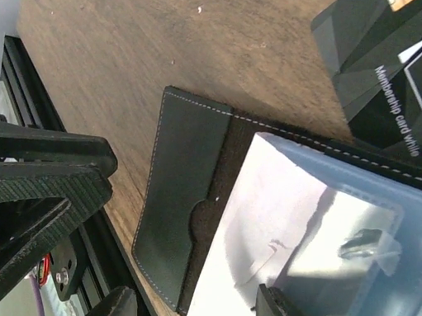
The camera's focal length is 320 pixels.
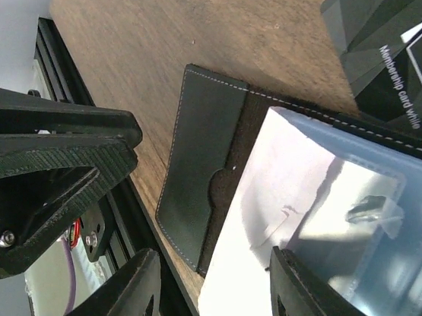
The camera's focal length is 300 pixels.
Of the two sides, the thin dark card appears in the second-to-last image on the right.
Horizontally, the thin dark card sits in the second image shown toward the right.
